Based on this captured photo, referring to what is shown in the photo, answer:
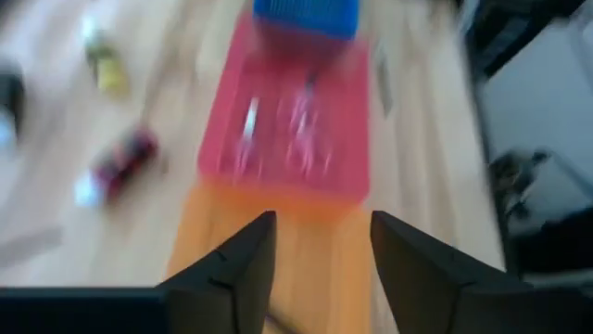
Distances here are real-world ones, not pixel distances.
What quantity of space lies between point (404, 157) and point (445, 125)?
104 mm

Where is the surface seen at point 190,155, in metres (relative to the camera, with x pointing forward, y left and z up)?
(0.378, 0.137, 0.018)

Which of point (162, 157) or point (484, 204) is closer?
point (162, 157)

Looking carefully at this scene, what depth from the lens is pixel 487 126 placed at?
0.490 metres

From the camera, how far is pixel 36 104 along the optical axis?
1.218 feet

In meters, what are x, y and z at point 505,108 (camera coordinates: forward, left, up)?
(1.707, -1.186, 0.355)

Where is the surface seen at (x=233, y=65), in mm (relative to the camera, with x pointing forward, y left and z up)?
(452, 98, 158)

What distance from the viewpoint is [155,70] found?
425 mm

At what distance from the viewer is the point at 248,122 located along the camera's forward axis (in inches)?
16.05

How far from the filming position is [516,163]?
15.56 inches

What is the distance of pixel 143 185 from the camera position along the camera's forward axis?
352 millimetres

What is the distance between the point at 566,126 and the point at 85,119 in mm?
2296

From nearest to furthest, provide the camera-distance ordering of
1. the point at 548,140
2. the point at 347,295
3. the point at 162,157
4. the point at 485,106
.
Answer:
the point at 347,295, the point at 162,157, the point at 485,106, the point at 548,140

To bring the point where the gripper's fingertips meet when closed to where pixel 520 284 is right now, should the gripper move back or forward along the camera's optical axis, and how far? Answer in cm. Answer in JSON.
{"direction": "back", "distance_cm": 5.0}

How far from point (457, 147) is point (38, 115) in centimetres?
57.4

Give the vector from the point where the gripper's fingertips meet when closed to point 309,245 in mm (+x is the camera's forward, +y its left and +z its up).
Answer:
(246, -3, -70)

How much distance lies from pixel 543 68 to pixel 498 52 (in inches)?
67.38

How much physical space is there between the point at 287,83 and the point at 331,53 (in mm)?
80

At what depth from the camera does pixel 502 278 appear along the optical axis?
61 mm

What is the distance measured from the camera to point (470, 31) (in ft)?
1.944

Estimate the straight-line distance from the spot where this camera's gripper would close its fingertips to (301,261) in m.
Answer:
0.251

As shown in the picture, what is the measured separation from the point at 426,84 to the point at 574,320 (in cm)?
53.1

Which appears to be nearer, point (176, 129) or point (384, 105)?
point (176, 129)

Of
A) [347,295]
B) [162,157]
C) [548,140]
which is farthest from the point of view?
[548,140]

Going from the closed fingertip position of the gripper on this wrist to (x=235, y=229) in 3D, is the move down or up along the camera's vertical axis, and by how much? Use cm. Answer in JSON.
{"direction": "down", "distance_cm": 5.0}

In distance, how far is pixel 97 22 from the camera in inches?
17.47

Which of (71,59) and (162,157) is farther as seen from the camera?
(71,59)
